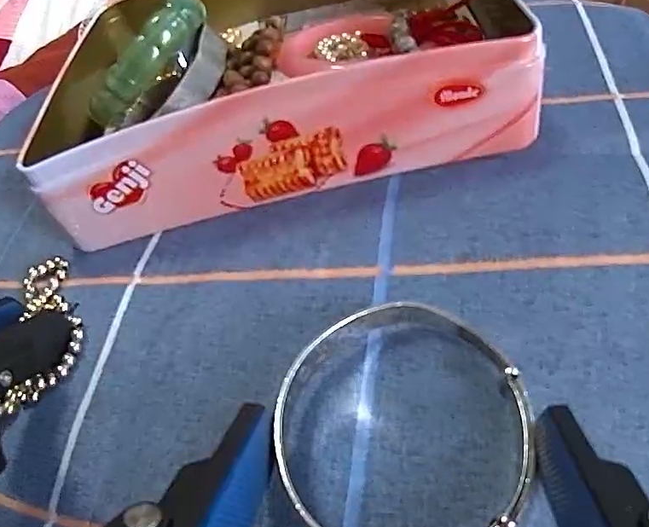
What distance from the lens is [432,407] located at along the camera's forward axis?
4.99 inches

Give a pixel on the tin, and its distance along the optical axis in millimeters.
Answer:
[287,153], 176 millimeters

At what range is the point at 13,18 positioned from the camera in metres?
0.691

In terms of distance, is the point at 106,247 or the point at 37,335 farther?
the point at 106,247

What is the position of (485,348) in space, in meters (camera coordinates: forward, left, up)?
(0.132, -0.042, -0.022)

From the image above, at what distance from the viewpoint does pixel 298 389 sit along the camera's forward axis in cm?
13.9

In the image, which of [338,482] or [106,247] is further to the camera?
[106,247]

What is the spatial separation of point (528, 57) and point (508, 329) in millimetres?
89

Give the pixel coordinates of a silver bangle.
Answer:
(407, 309)

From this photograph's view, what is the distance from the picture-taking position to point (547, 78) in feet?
0.667

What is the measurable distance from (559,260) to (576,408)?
0.049m

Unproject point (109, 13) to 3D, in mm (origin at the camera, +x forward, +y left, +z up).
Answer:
(255, 126, 141)

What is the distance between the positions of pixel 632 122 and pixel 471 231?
0.087m

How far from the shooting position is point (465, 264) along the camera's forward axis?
0.503 ft

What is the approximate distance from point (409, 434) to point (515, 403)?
0.028m

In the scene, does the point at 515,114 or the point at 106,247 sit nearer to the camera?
the point at 515,114

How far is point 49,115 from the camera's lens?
0.644ft

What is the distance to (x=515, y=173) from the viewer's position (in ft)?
0.567

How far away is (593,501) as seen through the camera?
7.2 centimetres
